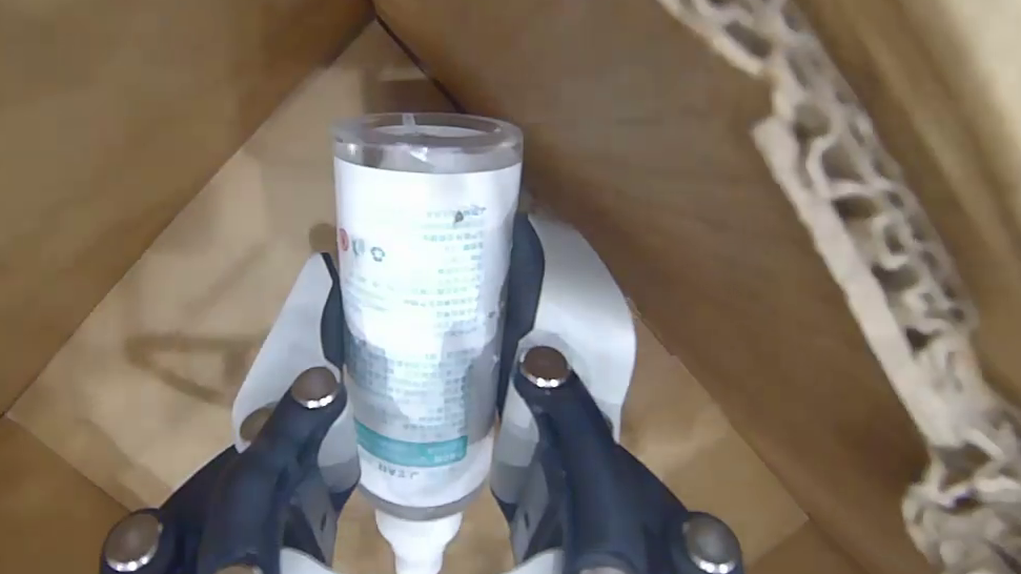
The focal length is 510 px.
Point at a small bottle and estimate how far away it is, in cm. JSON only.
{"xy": [425, 189], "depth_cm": 9.6}
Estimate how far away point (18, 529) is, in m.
0.155
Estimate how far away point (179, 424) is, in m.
0.204
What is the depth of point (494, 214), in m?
0.102
